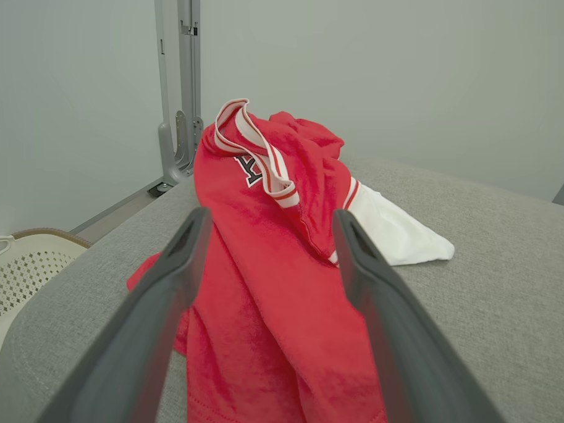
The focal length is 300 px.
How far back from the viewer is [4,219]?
54.4 centimetres

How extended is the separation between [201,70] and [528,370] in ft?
3.032

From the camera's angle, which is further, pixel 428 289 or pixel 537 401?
pixel 428 289

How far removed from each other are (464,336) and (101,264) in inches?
11.53

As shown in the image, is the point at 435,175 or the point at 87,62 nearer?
the point at 435,175

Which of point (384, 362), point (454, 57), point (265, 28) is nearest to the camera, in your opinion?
point (384, 362)

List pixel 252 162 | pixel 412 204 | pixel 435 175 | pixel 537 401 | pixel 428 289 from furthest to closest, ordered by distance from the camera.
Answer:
1. pixel 435 175
2. pixel 412 204
3. pixel 252 162
4. pixel 428 289
5. pixel 537 401

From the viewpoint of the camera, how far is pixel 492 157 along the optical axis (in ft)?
2.327

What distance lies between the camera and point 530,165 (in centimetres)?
69.1

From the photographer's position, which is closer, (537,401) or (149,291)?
(149,291)

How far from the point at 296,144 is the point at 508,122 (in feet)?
1.989

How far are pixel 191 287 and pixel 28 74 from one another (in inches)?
25.82

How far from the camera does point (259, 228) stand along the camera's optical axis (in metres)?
0.250

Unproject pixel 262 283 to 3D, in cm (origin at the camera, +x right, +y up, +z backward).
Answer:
(-1.3, -4.8, -20.2)

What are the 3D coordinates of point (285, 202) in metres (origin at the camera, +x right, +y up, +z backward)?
(0.003, 0.007, -0.247)

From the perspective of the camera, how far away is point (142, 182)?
841mm

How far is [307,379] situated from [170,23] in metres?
0.849

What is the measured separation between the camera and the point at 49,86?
20.94 inches

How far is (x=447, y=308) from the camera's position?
0.249 metres

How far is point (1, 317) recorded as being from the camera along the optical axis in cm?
58.8

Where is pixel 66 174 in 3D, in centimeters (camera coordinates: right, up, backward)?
(-48.3, 8.3, -63.0)

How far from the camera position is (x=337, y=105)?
77.3 cm

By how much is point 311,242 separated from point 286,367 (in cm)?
10.2
